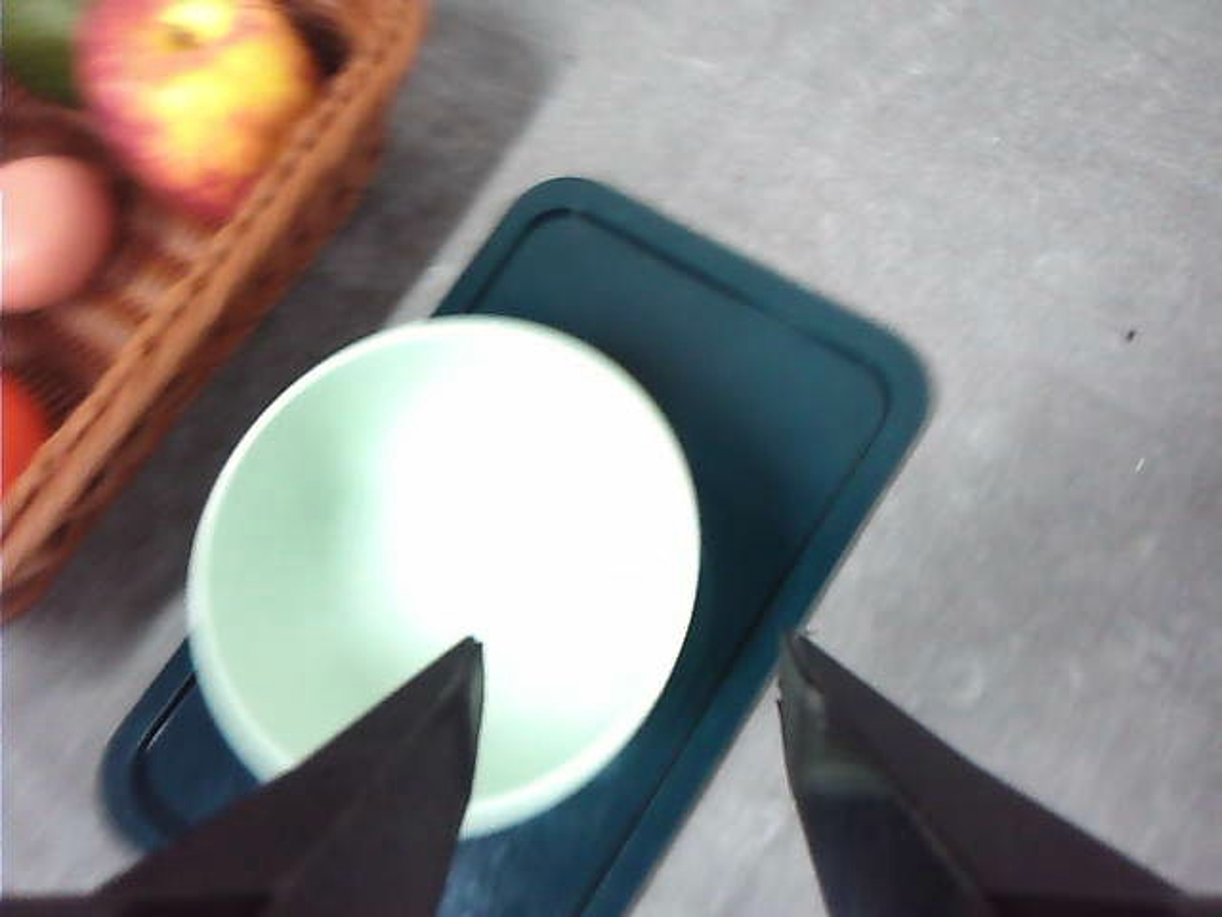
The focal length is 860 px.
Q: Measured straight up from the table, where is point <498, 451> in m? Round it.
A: approx. 0.03 m
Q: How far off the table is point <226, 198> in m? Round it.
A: approx. 0.05 m
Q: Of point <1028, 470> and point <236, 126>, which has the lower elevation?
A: point <1028, 470>
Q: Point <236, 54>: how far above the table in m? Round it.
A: approx. 0.07 m
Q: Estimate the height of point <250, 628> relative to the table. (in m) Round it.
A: approx. 0.05 m
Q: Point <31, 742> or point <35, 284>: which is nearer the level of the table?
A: point <31, 742>
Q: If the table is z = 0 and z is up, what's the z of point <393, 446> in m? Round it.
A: approx. 0.04 m
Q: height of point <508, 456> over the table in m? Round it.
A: approx. 0.03 m
